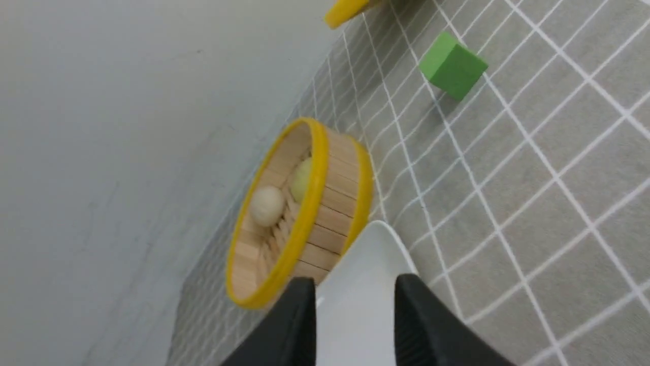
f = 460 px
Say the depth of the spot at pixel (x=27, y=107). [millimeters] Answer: 673 millimeters
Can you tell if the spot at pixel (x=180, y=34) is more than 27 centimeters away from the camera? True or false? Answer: true
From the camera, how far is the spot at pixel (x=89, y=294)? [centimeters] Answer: 81.8 centimeters
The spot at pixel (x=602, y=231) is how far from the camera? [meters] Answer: 0.232 meters
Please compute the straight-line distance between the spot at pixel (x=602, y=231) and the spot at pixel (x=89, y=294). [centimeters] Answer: 82.4 centimeters
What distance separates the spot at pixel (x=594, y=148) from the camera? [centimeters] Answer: 25.5 centimeters
